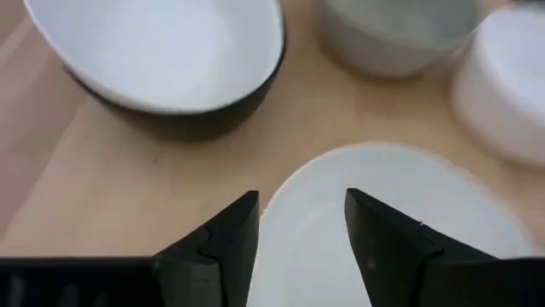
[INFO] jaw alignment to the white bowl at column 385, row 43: Right: 3in; up: 3in.
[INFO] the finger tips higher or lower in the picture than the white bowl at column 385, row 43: Lower.
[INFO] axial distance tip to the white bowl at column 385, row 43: 6in.
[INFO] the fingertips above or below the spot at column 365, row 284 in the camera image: Above.
